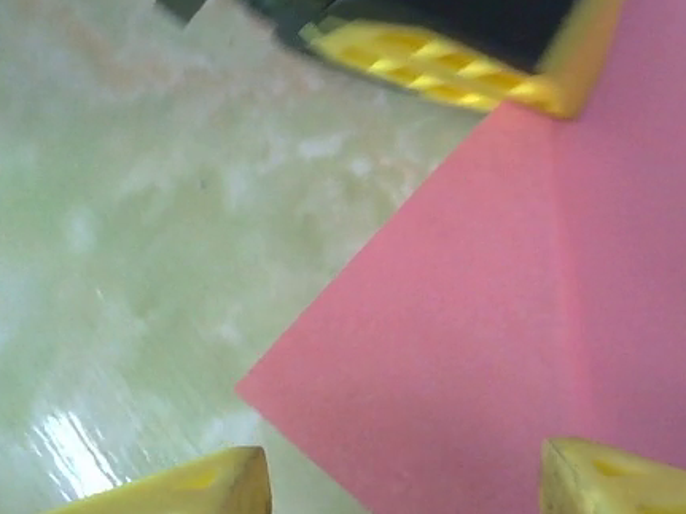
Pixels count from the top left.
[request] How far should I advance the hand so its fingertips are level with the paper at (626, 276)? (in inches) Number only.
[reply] 2.9
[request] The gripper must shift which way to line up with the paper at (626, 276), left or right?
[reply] right
